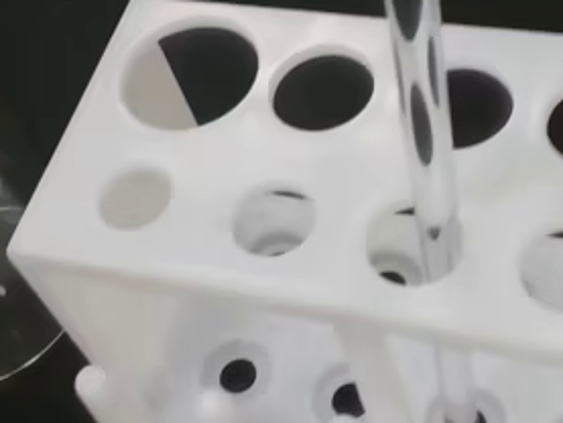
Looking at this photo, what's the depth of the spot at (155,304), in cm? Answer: Approximately 28 centimeters
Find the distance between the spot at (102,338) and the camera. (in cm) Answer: Approximately 28 centimeters
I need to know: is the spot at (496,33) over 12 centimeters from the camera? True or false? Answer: True
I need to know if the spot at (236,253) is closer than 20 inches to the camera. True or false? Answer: True
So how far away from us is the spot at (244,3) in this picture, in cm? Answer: Approximately 40 centimeters
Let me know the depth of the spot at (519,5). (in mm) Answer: Approximately 372 millimeters
